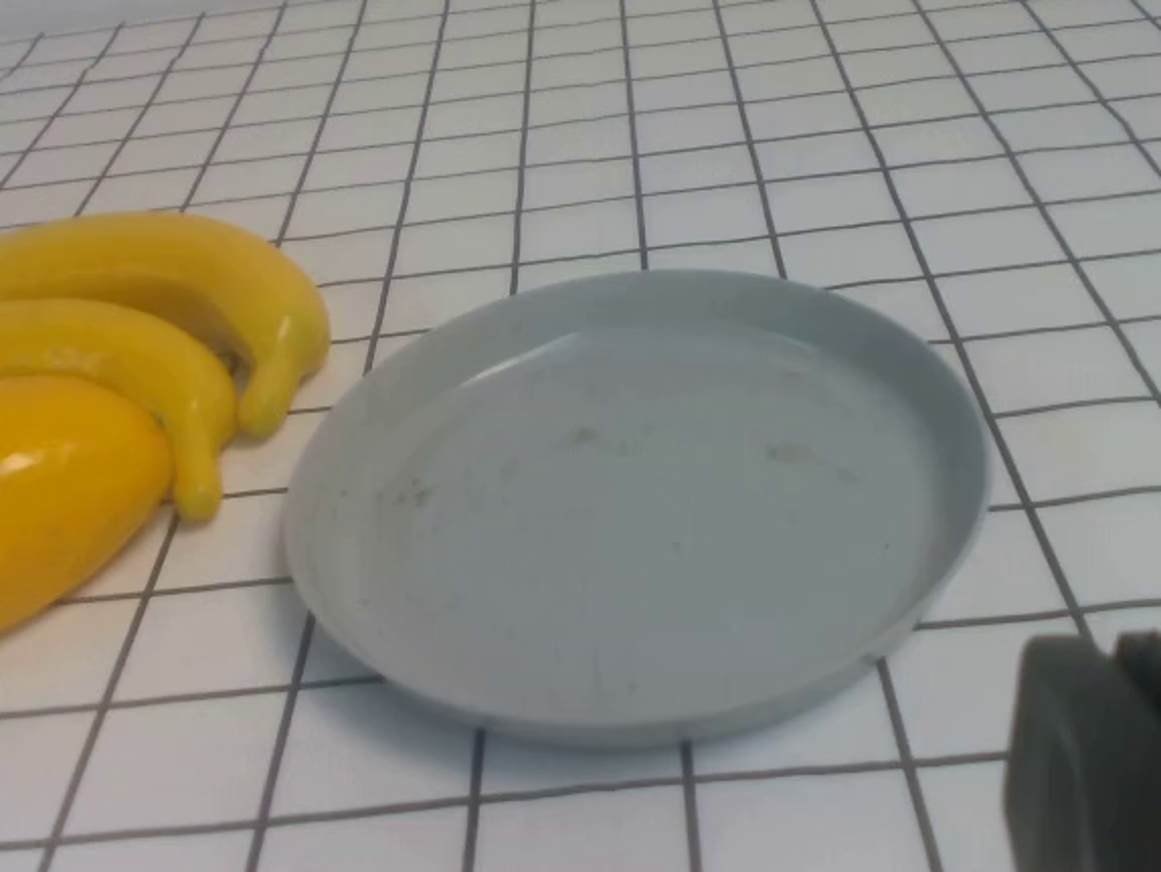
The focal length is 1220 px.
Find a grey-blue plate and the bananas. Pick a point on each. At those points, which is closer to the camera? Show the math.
Grey-blue plate: at (630, 496), depth ≈ 35.4 cm
Bananas: at (183, 276), depth ≈ 42.7 cm
Comparison: 35.4 < 42.7
Answer: grey-blue plate
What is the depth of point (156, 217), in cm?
45.0
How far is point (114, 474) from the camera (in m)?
0.344
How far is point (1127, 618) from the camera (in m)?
0.302
